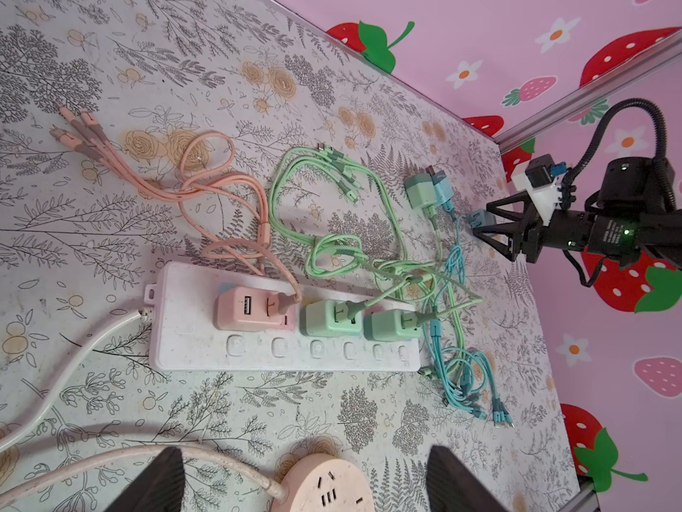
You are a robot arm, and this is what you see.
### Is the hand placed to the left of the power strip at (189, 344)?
No

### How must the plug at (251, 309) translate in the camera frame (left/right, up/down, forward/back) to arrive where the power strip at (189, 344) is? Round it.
Left: 5 cm, then down: 3 cm, then forward: 1 cm

